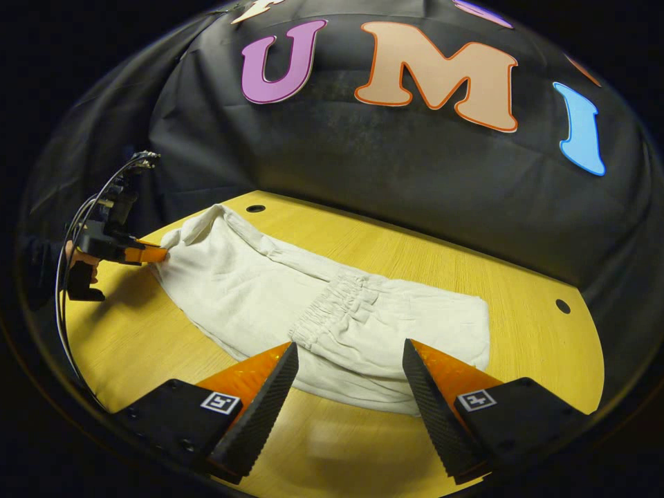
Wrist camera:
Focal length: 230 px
Question: What distance separates the spot at pixel (493,363) from the camera (inches)? Roughly is fine. Answer in JSON.
Answer: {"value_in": 8}

Question: How far does the spot at pixel (229,263) lie from the point of view of this shot (inches)? Roughly is fine. Answer in JSON.
Answer: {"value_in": 14}

Question: Say whether the spot at pixel (362,337) sits closer to the lens than the spot at pixel (312,251) does. Answer in JSON.
Answer: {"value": true}

Question: Tell which is farther away: the spot at pixel (188,149) or the spot at pixel (397,377). Answer in JSON.
Answer: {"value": "spot at pixel (188,149)"}

Question: Work out how far the spot at pixel (353,241) is from the camera's viewpoint. I need it in inches. Roughly is fine. Answer in JSON.
Answer: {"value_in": 20}

Question: What is the Euclidean distance between the spot at pixel (493,363) and the spot at pixel (353,241) (inches)? Roughly is fine. Answer in JSON.
Answer: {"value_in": 15}

Question: how far away is the spot at pixel (362,337) from the spot at pixel (397,377)
I need it in inches. Roughly is fine. Answer in JSON.
Answer: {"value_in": 3}

